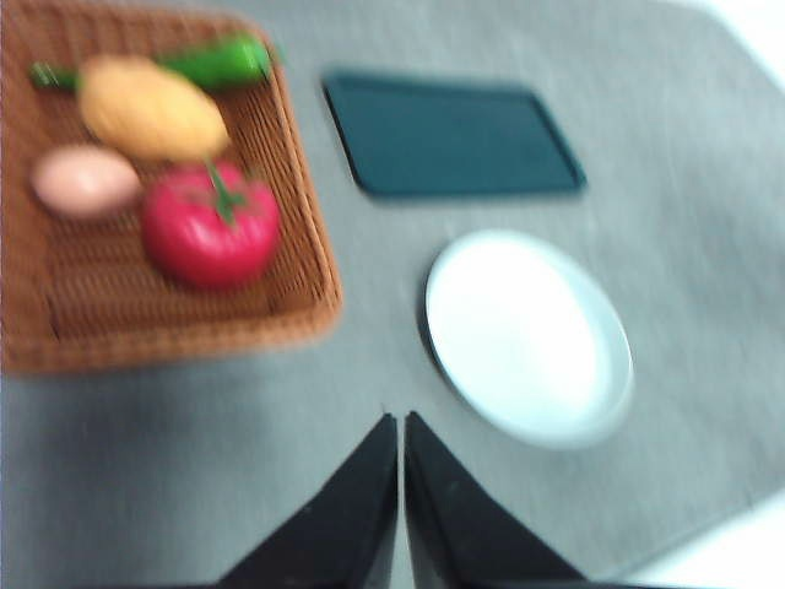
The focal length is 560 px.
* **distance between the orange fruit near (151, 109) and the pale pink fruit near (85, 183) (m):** 0.064
